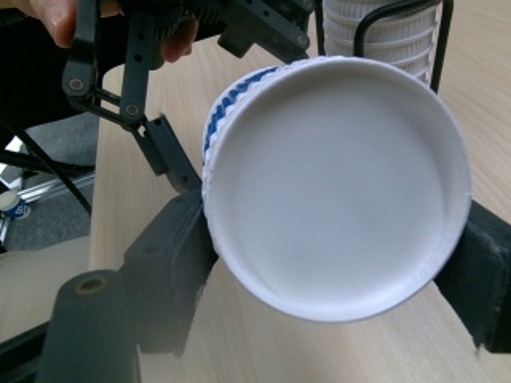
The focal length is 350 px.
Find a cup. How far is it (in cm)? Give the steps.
Pixel: (11, 205)
Edge pixels: (1, 195), (24, 217)
Apparent span = sqrt((24 - 1)^2 + (217 - 195)^2) = 32 px
Actual span ≈ 11.5 cm
Depth = focal length * actual span / apparent span = 350 * 11.5 / 32 = 125.8 cm
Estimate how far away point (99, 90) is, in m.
0.152
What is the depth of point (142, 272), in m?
0.066
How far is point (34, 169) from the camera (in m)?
1.316
